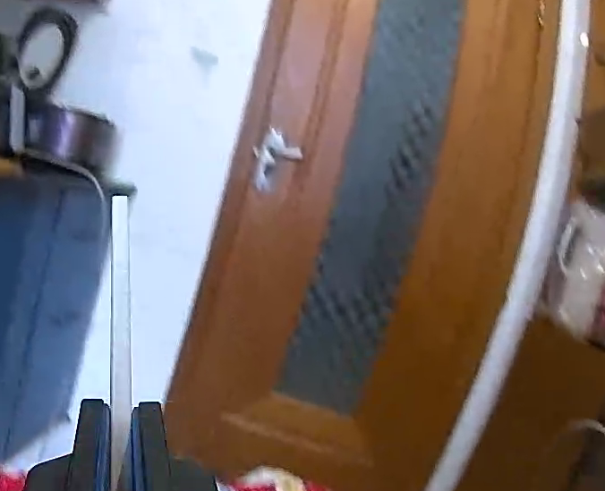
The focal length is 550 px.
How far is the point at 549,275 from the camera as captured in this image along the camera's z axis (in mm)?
1381

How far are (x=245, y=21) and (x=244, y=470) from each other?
52.39 inches

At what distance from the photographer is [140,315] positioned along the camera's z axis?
1579 millimetres

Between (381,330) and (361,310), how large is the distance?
8.4 centimetres

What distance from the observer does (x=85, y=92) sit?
153.9 cm

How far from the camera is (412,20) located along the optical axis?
4.947ft

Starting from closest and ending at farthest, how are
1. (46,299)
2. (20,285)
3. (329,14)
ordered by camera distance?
1. (20,285)
2. (46,299)
3. (329,14)

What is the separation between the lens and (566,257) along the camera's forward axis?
132.1 centimetres

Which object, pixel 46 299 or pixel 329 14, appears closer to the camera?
pixel 46 299

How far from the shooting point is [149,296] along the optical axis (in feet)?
5.173

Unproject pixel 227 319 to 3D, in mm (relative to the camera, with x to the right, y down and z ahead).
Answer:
(-210, 210, 1551)

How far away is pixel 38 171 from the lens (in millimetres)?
1067

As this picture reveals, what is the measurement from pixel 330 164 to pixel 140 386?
34.06 inches

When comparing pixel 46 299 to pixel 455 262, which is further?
pixel 455 262

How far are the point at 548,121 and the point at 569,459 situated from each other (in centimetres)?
93.5

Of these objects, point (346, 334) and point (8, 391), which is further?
point (346, 334)

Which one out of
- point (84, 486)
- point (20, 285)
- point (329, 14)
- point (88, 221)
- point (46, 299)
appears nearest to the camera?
point (84, 486)

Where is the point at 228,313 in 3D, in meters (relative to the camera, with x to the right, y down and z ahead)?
(-0.207, 0.192, 1.548)

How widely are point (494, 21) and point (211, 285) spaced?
1161mm

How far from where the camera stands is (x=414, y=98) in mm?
1523

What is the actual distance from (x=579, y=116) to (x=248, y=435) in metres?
1.341

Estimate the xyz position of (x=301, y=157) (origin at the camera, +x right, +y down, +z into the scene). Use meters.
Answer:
(0.002, -0.239, 1.524)

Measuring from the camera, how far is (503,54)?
59.50 inches
